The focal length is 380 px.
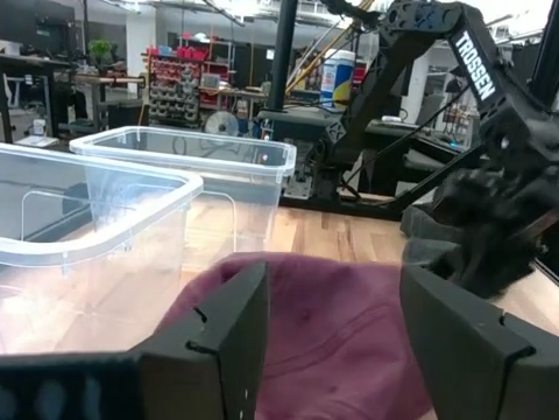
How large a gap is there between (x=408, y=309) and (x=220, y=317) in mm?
52

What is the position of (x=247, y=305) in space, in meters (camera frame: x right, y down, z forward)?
(-0.006, 0.019, 0.077)

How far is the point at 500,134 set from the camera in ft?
1.15

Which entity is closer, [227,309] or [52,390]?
[52,390]

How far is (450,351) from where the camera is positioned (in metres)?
0.07

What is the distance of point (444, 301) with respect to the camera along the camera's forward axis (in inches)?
3.08

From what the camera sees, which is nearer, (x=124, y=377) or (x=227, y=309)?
(x=124, y=377)

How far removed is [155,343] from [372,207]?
77.6 cm

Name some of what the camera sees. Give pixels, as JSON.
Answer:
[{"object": "maroon hat", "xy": [332, 333]}]

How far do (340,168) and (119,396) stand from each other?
28.49 inches

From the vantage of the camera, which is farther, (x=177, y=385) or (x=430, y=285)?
(x=430, y=285)

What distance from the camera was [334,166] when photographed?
0.73 m

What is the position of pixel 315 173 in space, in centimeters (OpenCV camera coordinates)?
(7.3, -7.4, 76.6)

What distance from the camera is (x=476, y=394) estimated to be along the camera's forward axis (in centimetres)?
6.6

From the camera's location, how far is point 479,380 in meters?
0.07

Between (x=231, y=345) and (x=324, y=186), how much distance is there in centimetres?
71.6

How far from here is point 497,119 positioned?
35.1 cm

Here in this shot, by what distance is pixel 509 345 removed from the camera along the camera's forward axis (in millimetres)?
60
